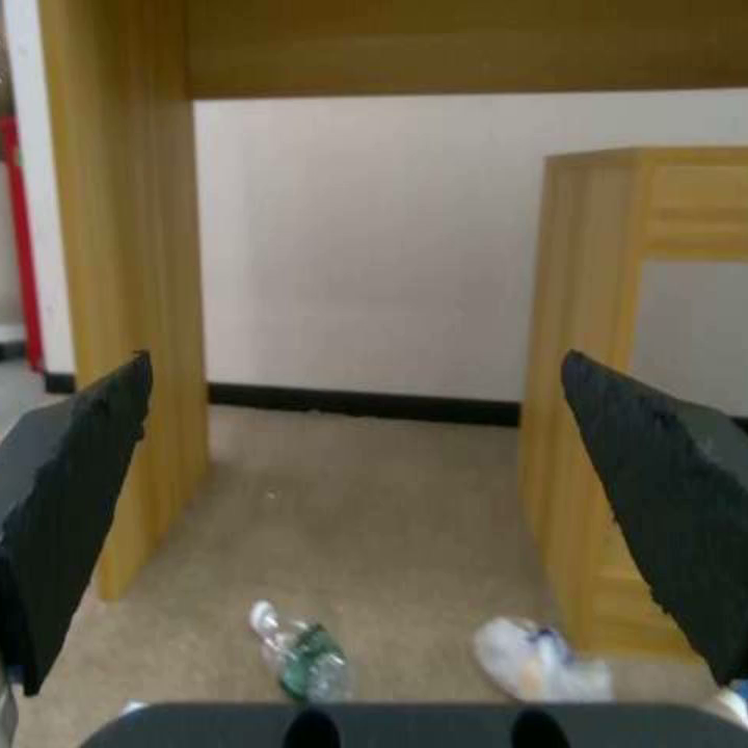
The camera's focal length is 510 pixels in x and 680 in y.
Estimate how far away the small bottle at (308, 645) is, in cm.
59.4
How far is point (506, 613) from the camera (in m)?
0.709
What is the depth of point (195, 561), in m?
0.813
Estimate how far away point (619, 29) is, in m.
0.794
